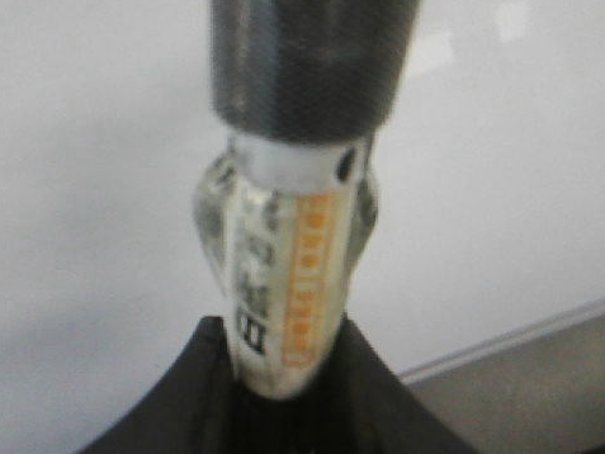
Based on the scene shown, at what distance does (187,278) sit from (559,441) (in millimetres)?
937

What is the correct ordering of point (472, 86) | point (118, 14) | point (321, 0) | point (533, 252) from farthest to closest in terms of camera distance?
point (533, 252) → point (472, 86) → point (118, 14) → point (321, 0)

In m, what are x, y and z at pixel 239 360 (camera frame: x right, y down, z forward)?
(-0.010, 0.022, 0.101)

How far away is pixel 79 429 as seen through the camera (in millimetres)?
326

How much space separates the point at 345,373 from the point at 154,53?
126 millimetres

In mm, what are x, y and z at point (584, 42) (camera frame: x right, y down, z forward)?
(100, -66, 227)

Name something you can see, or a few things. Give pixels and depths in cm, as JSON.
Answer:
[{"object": "marker", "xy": [286, 289], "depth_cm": 8.6}]

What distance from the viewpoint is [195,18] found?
181 mm

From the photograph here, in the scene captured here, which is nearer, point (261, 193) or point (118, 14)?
point (261, 193)

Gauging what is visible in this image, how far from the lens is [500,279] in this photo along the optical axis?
0.328 meters

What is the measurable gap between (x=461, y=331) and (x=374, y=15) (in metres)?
0.314

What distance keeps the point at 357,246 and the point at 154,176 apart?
0.144m

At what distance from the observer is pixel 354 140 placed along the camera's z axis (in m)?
0.071

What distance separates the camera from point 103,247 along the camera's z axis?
23.9 centimetres

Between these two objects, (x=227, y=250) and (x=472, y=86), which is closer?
(x=227, y=250)

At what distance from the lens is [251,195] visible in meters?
0.078

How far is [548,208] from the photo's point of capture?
0.295 metres

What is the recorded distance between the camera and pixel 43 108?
0.622 feet
